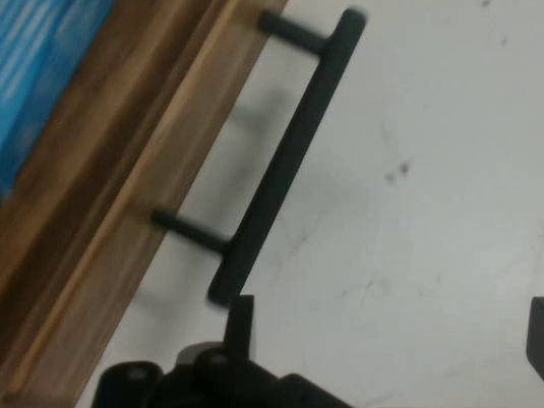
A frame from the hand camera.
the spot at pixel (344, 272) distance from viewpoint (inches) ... 15
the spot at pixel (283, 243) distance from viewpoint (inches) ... 15
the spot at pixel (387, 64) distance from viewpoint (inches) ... 17
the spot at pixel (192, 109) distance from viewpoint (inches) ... 11
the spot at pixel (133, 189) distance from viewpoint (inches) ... 10
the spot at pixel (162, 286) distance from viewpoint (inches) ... 14
